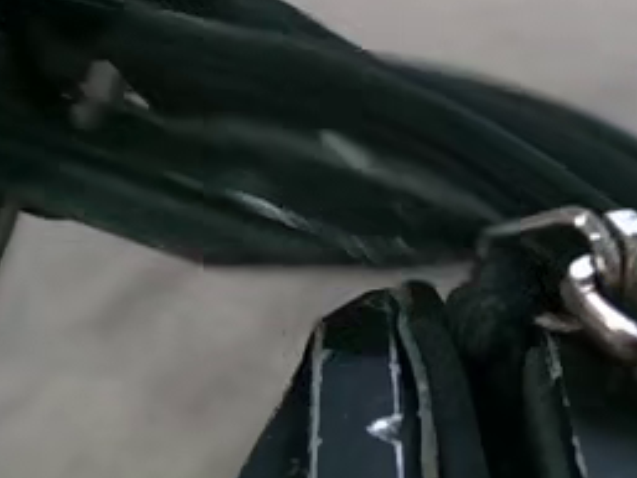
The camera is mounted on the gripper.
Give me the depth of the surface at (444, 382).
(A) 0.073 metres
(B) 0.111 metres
A
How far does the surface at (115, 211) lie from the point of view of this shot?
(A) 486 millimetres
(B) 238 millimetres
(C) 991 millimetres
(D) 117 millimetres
D
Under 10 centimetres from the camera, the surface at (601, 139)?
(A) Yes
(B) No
A
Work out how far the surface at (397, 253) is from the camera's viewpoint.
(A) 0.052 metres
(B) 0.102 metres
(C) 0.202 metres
B
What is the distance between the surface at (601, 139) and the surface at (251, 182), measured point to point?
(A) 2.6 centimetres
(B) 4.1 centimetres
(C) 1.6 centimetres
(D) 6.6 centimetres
B
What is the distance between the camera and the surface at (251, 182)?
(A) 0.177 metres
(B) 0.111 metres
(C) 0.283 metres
B
